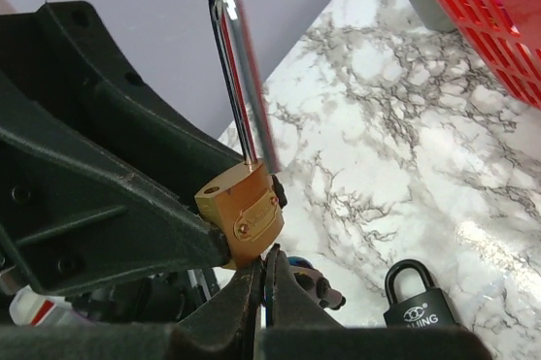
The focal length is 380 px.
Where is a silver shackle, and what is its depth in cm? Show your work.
Position in the image: (229, 26)
Endpoints: (224, 78), (257, 71)
Apparent size = √((257 − 224)² + (78 − 71)²) = 34 px
Real size ≈ 1.0 cm
Distance = focal length × real size ÷ apparent size = 380 × 1.0 ÷ 34 = 11.2 cm
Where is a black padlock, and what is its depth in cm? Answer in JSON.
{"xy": [423, 310], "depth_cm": 28.8}
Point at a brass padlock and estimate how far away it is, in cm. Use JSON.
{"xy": [238, 201], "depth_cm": 11.6}
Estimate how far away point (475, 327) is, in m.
0.28
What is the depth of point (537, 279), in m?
0.27
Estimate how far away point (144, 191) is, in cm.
11.3
